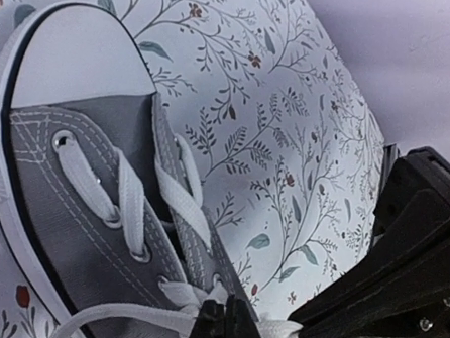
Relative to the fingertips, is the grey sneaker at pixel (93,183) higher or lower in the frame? higher
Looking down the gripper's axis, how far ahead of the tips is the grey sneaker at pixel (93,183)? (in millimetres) ~34 millimetres
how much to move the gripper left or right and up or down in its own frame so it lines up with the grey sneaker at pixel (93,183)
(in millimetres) 46 millimetres to the left; 24 millimetres up
